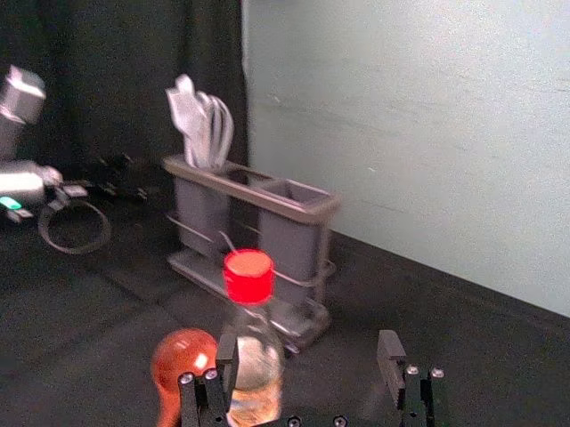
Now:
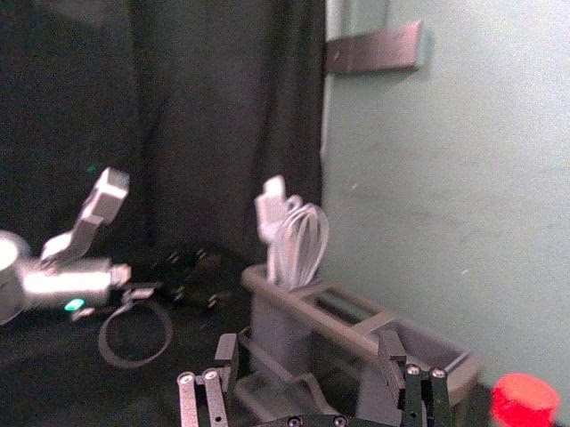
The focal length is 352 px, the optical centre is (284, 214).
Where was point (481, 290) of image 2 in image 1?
[384, 183]
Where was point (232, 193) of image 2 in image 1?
[156, 108]
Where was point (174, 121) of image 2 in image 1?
[83, 31]
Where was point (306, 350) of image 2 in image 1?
[226, 223]
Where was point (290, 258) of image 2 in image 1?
[203, 145]
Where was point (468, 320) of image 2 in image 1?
[375, 209]
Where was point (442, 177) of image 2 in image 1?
[351, 83]
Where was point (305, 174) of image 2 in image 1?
[228, 88]
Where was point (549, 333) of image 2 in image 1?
[432, 211]
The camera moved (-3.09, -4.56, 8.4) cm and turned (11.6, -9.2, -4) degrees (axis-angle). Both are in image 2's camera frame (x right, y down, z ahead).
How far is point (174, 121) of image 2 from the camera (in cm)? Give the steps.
Match in image 1: (83, 31)
Lens distortion: small
Corrected for the turn = (83, 31) rotated by (-11.6, 9.2, 4) degrees = (173, 113)
Disparity in y = 113 - 121 = -8 px, too small to triangulate
Depth by eye ≈ 77.4 cm
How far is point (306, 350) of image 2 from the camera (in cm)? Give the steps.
Match in image 1: (226, 223)
Lens distortion: small
Corrected for the turn = (226, 223) rotated by (-11.6, 9.2, 4) degrees = (279, 293)
Disparity in y = 293 - 350 = -57 px
Pixels from centre = 293 - 214 = 79 px
Depth = (focal length · move down - pixels from centre · move ahead) / disparity = (352 · (-4.56) - 79 · 8.4) / (-57) = (-1605.12 - 663.6) / (-57) = -2268.72 / (-57) = 39.8 cm
